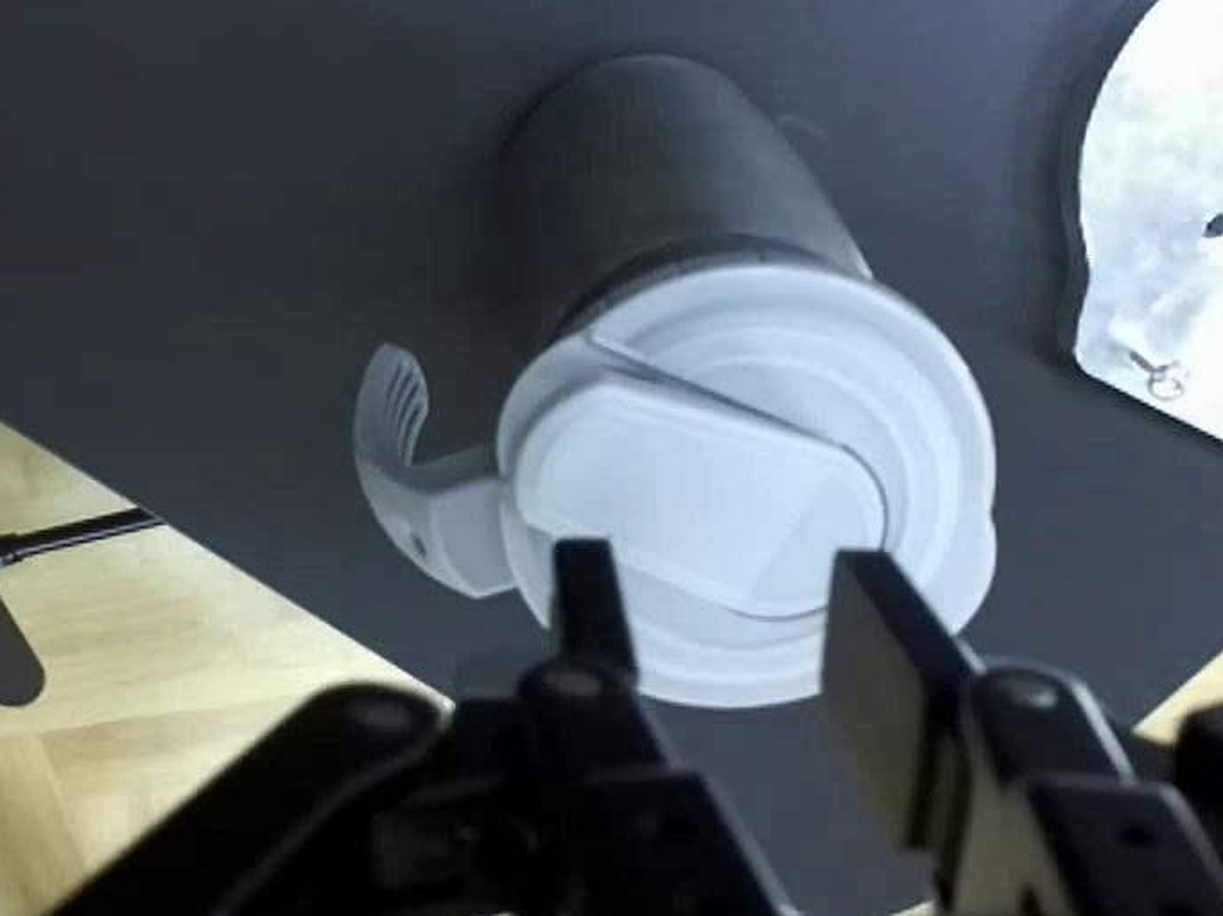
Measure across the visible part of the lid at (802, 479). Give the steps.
Actual span ≈ 8.6 cm
Edge pixels: (502, 500), (992, 467)
Span in pixels = √((992 - 502)² + (500 - 467)²) = 491 px
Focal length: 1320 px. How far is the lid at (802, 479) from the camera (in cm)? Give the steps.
Depth = focal length · actual span / span in pixels = 1320 · 8.6 / 491 = 23.1 cm
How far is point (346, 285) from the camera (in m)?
0.462
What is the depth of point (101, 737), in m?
1.470
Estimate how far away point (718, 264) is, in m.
0.226
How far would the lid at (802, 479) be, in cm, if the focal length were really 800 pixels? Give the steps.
Depth = focal length · actual span / span in pixels = 800 · 8.6 / 491 = 14.0 cm
